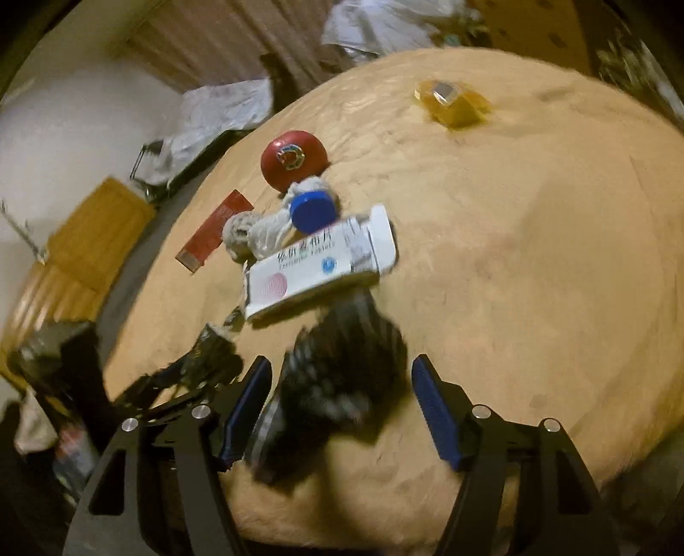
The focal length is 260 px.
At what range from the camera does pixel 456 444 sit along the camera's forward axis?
2.47 inches

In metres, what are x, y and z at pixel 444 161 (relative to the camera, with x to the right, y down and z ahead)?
(0.093, -0.116, 0.202)

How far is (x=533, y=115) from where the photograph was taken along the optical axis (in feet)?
0.582

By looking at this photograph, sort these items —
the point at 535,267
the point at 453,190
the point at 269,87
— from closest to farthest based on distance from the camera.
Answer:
1. the point at 535,267
2. the point at 453,190
3. the point at 269,87

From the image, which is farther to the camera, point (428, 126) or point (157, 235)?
point (157, 235)

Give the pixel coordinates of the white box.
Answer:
[321,267]

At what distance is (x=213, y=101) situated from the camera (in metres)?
1.598

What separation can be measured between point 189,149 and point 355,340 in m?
2.071

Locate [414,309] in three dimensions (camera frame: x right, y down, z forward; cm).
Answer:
(4.3, 1.2, 14.9)

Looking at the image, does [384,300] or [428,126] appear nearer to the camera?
[384,300]

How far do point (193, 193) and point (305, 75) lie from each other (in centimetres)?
166.4

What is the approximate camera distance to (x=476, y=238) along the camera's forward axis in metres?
0.148

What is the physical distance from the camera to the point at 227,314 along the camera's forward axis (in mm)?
248

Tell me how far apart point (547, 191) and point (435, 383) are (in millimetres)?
157

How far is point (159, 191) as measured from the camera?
150.5 cm

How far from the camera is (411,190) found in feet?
0.670

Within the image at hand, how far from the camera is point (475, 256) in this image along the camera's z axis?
143mm

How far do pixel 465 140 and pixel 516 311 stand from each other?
18.5cm
